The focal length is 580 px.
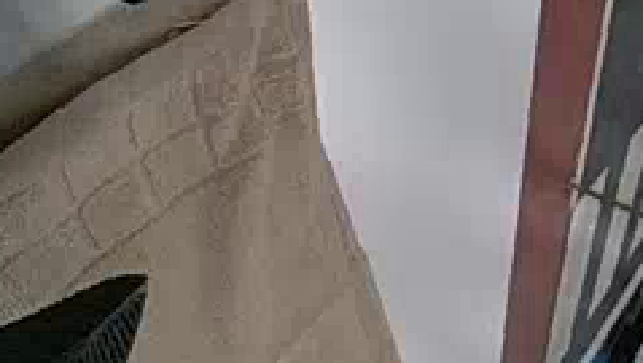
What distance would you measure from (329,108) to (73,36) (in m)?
0.148

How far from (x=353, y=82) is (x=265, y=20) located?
0.089m

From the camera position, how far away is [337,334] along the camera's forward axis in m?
0.416

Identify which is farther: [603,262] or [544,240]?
[603,262]

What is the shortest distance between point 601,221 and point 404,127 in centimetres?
477.9

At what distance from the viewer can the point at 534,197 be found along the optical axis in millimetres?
3136

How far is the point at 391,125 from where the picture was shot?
0.374m

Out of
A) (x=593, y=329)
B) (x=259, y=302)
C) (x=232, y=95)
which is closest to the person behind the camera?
(x=232, y=95)

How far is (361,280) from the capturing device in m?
0.414

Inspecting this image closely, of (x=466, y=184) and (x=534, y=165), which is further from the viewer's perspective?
(x=534, y=165)

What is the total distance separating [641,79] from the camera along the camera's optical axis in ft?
12.787

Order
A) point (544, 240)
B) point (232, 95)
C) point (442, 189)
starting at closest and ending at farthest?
point (232, 95) → point (442, 189) → point (544, 240)

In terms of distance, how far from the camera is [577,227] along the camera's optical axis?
4.061m

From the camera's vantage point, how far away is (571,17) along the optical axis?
8.468 ft

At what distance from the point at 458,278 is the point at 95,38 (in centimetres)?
42.8

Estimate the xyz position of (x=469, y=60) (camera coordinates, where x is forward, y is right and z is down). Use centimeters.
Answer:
(40.9, 10.8, -8.8)

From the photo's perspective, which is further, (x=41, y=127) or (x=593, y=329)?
(x=593, y=329)

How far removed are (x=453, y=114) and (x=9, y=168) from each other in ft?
0.984

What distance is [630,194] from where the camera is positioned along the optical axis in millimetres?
5103

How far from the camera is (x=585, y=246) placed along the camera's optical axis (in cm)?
448.9

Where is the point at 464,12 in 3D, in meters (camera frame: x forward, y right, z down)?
(0.378, 0.096, -0.114)

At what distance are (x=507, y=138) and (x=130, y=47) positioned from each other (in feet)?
1.221

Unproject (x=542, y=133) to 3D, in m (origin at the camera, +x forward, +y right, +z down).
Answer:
(2.850, 1.118, -0.244)
